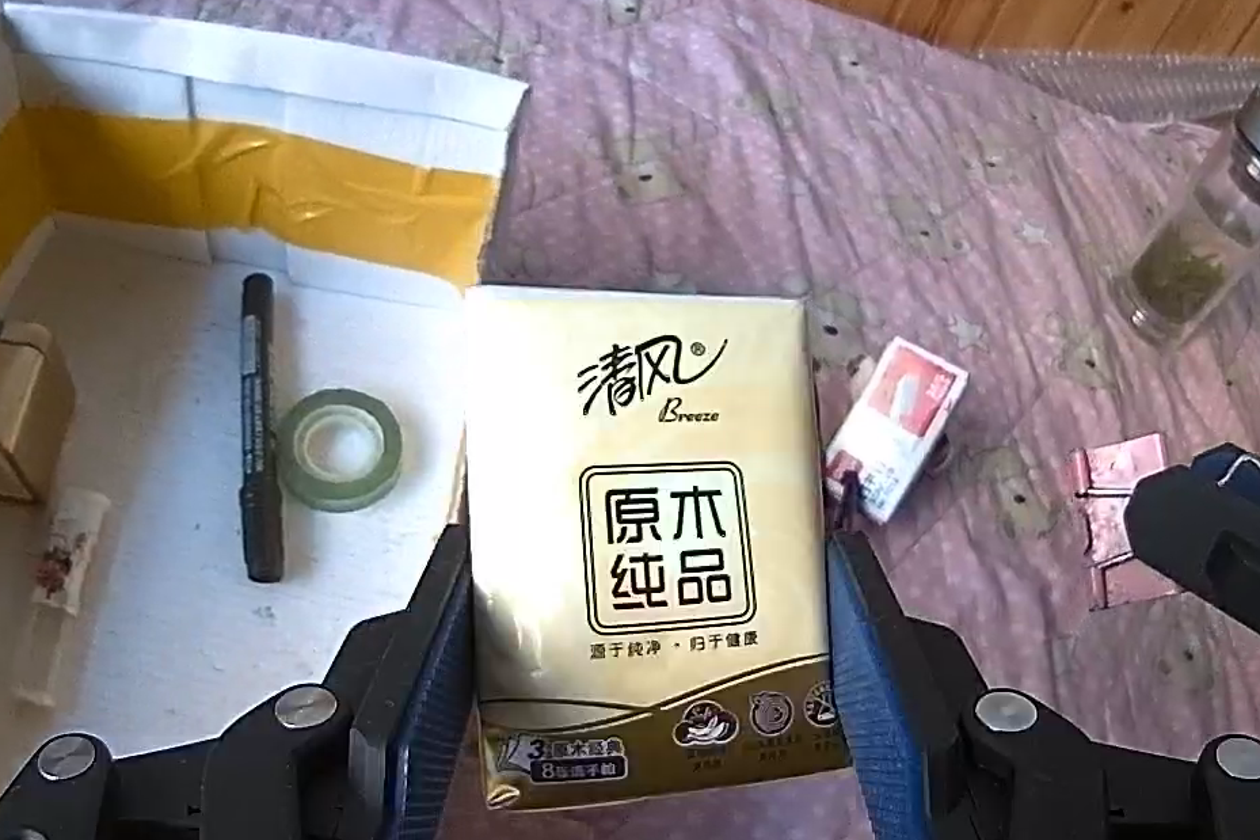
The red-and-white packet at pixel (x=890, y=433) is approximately 0.038 metres in width.
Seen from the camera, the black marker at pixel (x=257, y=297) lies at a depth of 0.316 metres.
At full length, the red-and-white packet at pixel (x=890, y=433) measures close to 0.062 metres.
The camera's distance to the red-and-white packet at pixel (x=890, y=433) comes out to 0.331 metres.
